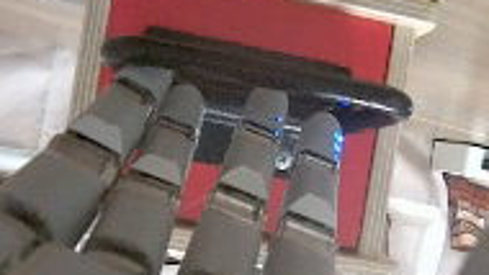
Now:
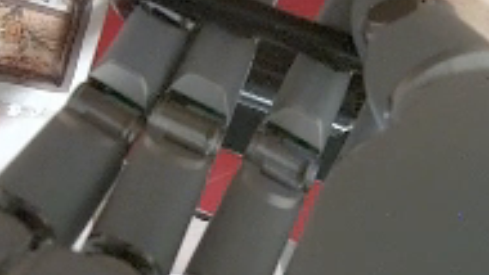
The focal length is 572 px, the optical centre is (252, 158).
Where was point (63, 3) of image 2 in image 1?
out of view
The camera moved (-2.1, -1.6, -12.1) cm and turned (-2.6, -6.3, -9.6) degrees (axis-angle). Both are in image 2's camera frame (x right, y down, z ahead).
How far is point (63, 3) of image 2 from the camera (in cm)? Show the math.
Match in image 1: out of view, so can't triangulate
Estimated depth ≈ 71.4 cm
